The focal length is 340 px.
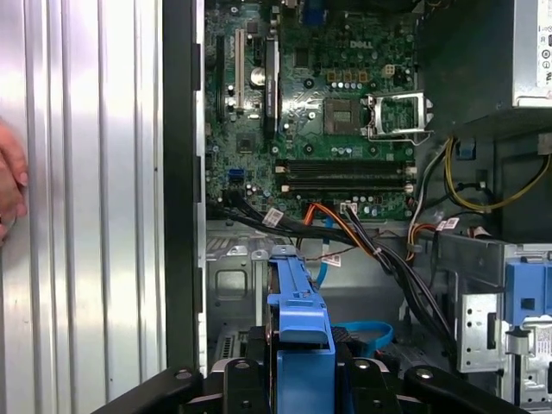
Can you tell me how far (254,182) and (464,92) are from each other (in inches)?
8.89

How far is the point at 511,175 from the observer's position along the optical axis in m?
0.391

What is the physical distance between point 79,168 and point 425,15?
0.428 meters

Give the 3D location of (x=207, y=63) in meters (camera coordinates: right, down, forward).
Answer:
(-0.073, -0.162, 0.375)

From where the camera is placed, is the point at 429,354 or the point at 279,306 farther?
the point at 429,354

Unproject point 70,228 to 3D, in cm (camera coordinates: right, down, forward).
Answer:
(-23.4, 2.1, 39.0)

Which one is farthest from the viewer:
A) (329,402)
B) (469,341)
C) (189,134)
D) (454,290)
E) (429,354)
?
(429,354)

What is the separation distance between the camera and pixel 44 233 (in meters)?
0.388

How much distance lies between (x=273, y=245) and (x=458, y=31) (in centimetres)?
27.0

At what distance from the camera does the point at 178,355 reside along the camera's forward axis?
0.752ft

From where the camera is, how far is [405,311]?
360mm

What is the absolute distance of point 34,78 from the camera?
38.2 cm

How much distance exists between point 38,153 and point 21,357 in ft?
0.770

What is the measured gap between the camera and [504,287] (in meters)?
0.259

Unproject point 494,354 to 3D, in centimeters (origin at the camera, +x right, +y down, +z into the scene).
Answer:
(16.9, 11.1, 26.0)

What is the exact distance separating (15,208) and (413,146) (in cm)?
45.1

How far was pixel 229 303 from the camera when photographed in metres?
0.400

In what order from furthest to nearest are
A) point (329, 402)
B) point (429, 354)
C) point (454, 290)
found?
1. point (429, 354)
2. point (454, 290)
3. point (329, 402)

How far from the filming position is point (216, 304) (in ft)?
1.308

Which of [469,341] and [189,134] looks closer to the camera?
[189,134]

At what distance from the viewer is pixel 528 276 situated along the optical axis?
0.250 metres

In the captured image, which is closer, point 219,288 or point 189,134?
point 189,134

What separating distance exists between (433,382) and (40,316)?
433 mm
